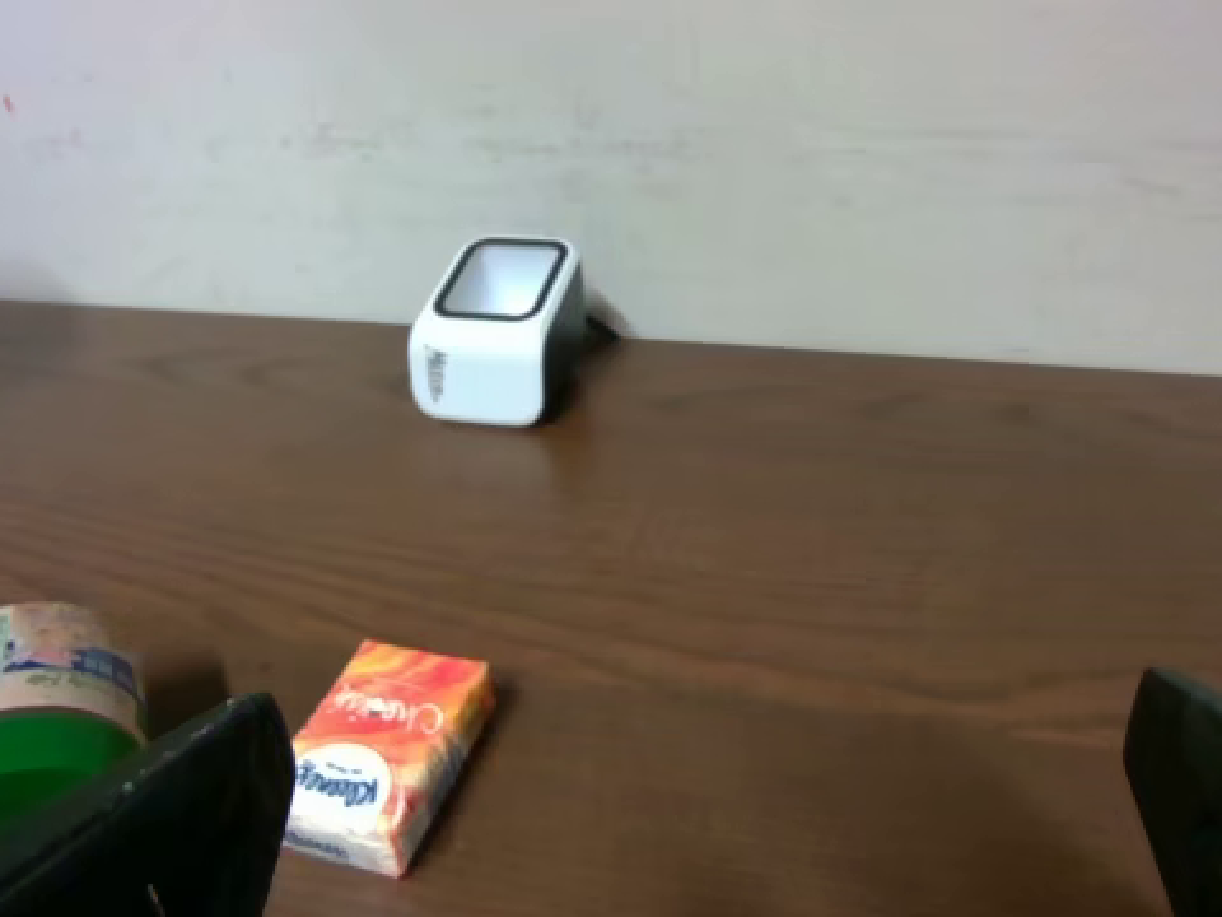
**Please work out how wide the orange box seen at 388,734 is.**
Roughly 5 centimeters.

